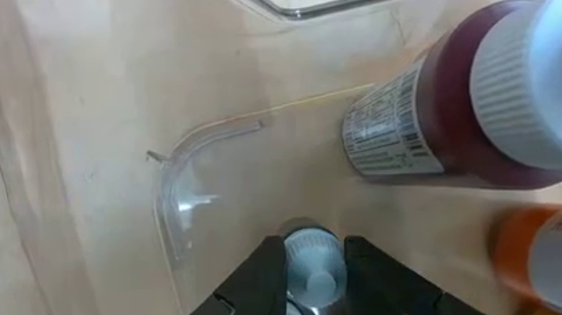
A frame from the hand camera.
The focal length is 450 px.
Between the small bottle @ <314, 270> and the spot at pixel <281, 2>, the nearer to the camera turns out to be the small bottle @ <314, 270>.
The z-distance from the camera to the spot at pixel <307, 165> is 159 millimetres.
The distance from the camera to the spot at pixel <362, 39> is 163 millimetres.
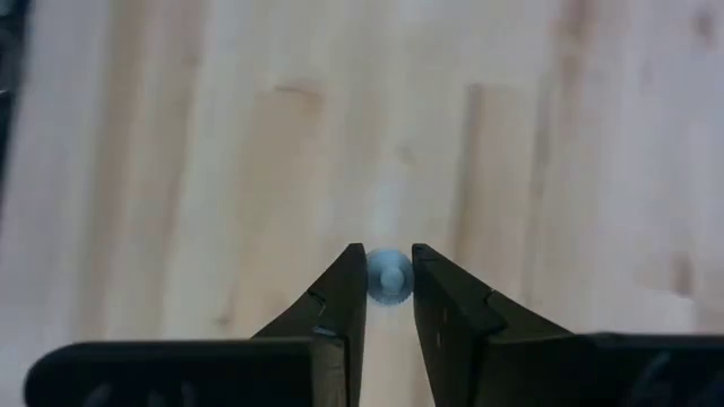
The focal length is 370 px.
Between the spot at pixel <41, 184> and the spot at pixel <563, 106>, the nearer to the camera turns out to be the spot at pixel <563, 106>.
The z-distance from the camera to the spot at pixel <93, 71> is 260 millimetres.
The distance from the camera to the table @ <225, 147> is 242 millimetres.
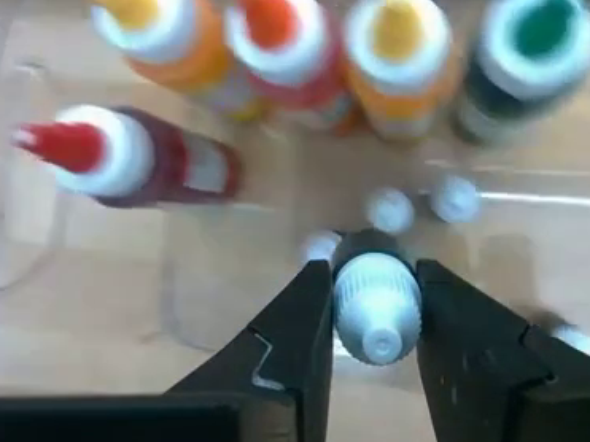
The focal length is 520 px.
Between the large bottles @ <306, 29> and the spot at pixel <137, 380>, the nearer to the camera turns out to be the large bottles @ <306, 29>.
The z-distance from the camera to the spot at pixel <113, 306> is 266 millimetres.
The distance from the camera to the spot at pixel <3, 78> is 282 millimetres.
